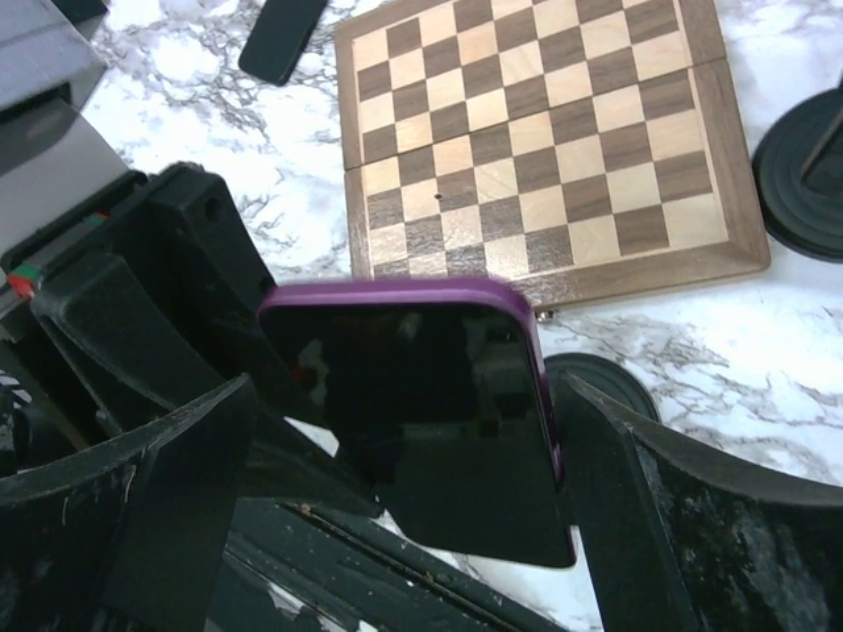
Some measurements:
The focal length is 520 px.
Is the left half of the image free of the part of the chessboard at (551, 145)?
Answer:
yes
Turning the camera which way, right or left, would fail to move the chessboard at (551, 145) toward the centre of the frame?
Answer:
left
